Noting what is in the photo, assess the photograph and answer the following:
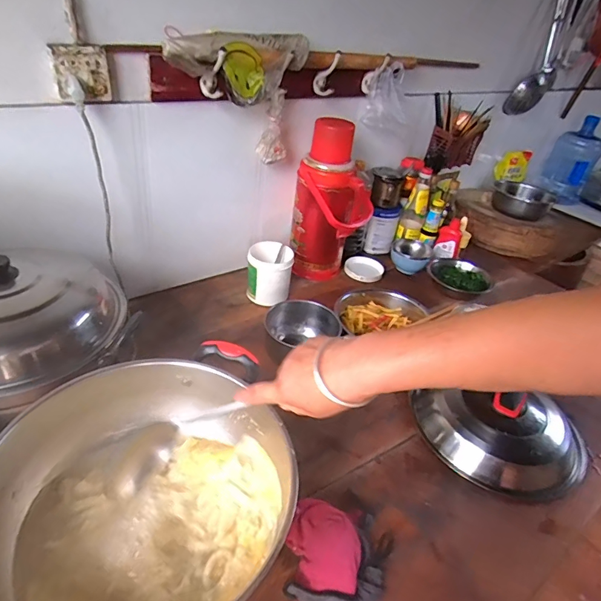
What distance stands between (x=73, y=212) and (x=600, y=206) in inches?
86.62

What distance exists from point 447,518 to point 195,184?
85.8cm

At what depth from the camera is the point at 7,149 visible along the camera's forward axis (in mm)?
734

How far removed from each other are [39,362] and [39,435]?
0.484 feet

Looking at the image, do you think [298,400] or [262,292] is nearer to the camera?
[298,400]

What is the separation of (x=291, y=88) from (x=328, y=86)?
119 millimetres

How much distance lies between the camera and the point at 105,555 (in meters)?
0.484

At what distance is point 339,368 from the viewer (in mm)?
387

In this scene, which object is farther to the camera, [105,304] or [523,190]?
[523,190]

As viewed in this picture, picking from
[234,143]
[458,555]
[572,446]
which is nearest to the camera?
[458,555]

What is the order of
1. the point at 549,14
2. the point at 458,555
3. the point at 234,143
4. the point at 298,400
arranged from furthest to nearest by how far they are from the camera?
the point at 549,14 > the point at 234,143 > the point at 458,555 > the point at 298,400

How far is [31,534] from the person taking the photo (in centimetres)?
50.0

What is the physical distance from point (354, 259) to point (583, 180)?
1.383 m

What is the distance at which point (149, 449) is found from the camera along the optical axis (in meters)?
0.527

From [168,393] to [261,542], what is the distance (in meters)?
0.237

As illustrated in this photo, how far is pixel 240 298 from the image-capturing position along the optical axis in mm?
1137

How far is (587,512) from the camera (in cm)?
75.7

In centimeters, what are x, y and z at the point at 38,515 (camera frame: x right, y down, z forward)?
(-31.4, 25.8, 51.5)

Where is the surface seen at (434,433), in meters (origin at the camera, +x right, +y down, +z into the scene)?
(0.266, 0.263, 0.866)

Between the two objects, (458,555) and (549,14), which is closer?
(458,555)

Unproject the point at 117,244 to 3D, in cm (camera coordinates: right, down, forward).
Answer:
(-41.0, -12.5, 96.4)

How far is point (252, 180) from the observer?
1100 mm

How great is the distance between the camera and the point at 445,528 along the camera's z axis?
69.0 centimetres
